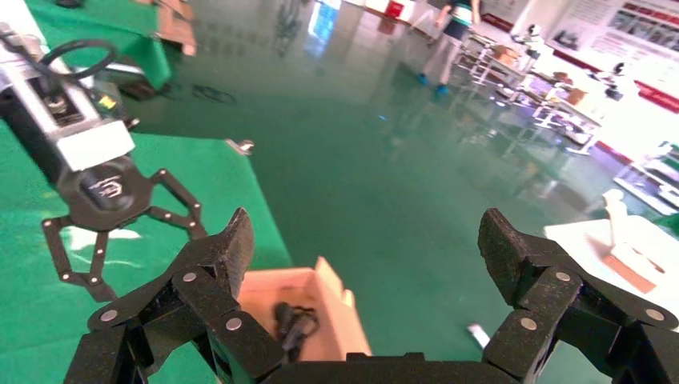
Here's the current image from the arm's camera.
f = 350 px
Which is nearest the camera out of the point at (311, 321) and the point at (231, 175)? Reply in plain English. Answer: The point at (311, 321) sits closer.
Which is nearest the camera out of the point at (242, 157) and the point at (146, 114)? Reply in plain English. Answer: The point at (242, 157) sits closer.
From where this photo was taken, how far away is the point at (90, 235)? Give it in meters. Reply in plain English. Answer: Somewhere near 0.584 metres.
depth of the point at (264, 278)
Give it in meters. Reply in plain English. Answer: It's roughly 0.607 metres from the lens.
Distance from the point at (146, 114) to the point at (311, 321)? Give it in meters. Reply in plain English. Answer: Around 2.130 metres.
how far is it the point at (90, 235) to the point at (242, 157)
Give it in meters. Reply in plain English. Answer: Approximately 0.429 metres.
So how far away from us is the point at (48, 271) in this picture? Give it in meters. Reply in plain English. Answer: I'd say 0.521 metres.
